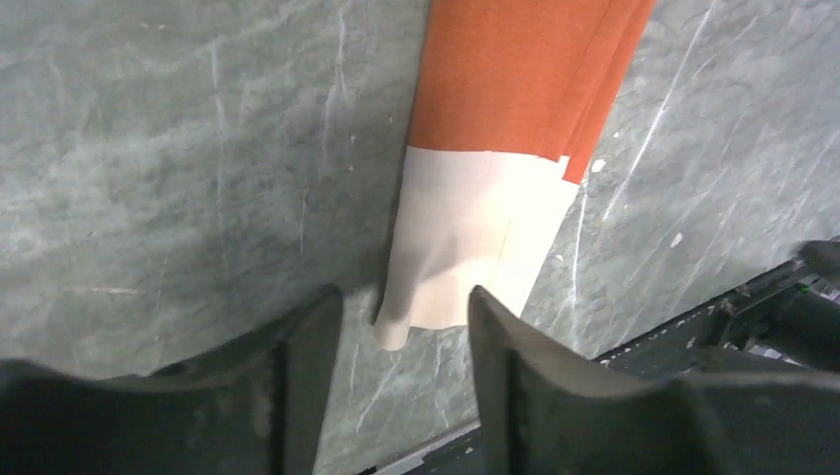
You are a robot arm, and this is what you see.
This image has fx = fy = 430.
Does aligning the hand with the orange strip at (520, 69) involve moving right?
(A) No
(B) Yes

(B) Yes

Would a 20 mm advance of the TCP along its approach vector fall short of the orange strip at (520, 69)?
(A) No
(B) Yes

(B) Yes

